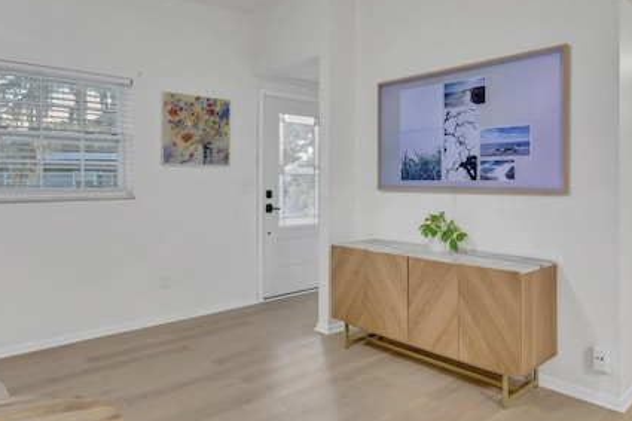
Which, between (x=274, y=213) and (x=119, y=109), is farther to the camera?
(x=274, y=213)

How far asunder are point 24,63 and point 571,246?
3.84 m

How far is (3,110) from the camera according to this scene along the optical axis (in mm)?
3537

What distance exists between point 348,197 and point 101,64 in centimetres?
220

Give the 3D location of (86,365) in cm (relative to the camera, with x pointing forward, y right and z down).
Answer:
(334, -148, 100)

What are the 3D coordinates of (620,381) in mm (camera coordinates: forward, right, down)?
(2372, 1574, 880)

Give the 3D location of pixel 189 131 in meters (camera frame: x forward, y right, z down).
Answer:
(4.27, -1.09, -0.70)

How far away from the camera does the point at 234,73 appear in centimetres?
449

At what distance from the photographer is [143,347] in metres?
3.65

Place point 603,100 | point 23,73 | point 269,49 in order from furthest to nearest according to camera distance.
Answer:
point 269,49 > point 23,73 > point 603,100

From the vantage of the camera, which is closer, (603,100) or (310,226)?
(603,100)

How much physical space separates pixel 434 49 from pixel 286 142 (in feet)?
6.76

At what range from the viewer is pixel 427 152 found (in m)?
3.26

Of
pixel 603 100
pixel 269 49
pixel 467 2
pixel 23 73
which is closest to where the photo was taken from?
pixel 603 100

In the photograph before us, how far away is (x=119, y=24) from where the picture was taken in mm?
3904

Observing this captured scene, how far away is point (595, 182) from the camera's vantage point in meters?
2.38

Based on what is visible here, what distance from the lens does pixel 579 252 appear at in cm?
247

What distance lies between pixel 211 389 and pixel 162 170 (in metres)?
2.00

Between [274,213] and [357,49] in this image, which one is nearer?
[357,49]

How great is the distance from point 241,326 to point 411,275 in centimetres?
170

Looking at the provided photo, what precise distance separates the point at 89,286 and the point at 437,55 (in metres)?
3.13

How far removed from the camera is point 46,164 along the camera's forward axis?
3713mm

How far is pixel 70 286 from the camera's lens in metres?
3.82
